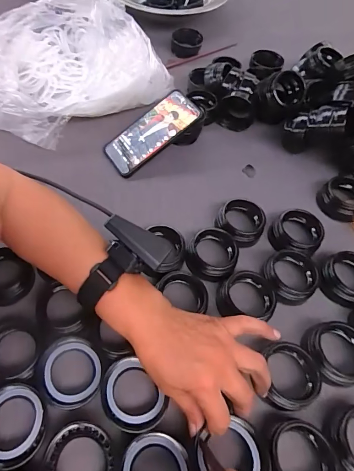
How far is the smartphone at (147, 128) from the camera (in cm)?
55.1
